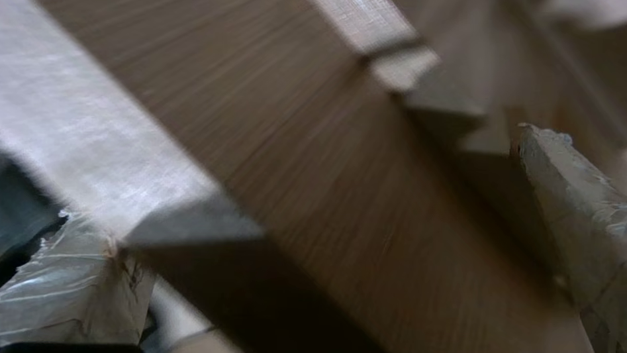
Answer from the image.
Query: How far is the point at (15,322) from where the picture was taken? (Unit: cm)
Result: 6.6
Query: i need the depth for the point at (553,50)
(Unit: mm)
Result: 184
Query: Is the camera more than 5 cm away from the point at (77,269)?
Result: Yes.
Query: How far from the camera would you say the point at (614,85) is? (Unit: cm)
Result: 19.4
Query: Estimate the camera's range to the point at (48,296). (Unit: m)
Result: 0.070
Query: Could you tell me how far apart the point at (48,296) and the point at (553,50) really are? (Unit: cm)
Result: 20.3
